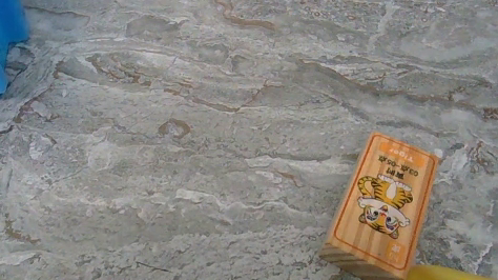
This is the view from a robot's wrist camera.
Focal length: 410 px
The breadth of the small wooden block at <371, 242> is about 1in.
